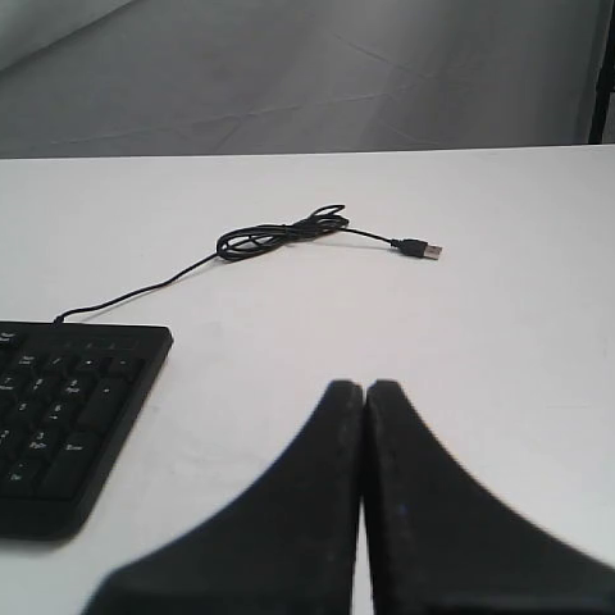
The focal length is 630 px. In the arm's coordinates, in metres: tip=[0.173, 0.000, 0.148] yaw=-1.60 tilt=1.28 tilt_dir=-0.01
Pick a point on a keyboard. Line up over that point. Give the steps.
Keyboard: pixel (44, 397)
Spot straight below the gripper: below the picture
Offset right in the picture ≈ -0.175 m
Offset up in the picture ≈ 0.164 m
Picture right, in the arm's axes = (cos(yaw), sin(yaw)) = (cos(-1.60), sin(-1.60)) = (-0.029, -1.000)
Picture up, in the arm's axes = (-sin(yaw), cos(yaw)) = (1.000, -0.029)
Move = offset right × picture right + offset up × picture up = -0.175 × (-0.029, -1.000) + 0.164 × (1.000, -0.029) = (0.169, 0.170) m
Goal = tip + move = (0.173, 0.000) + (0.169, 0.170) = (0.342, 0.170) m
Length of the move = √(0.169² + 0.170²) = 0.240 m
Lined up already (within 0.02 m)? 0.240 ≥ 0.02, so no
